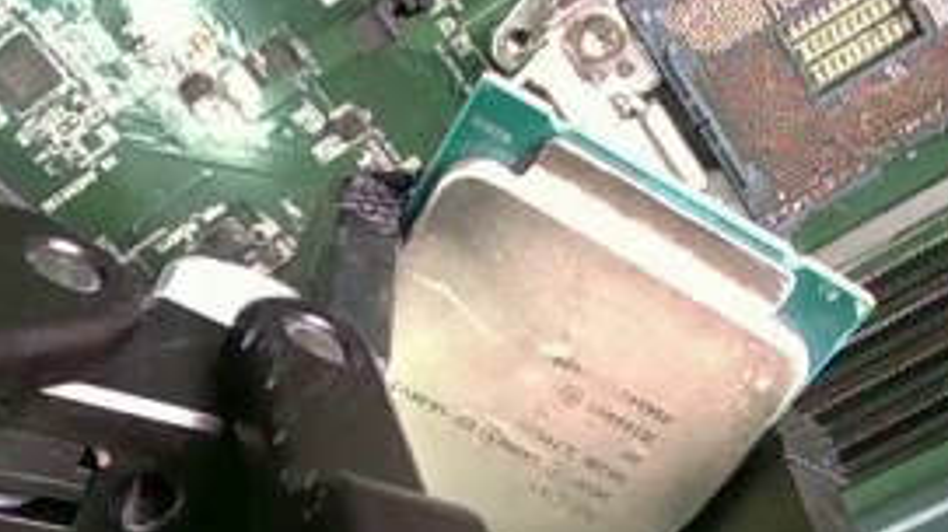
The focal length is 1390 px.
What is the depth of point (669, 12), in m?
0.226
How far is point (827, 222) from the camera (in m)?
0.246
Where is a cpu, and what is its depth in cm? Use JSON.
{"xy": [582, 390], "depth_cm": 14.6}
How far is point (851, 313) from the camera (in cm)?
14.8
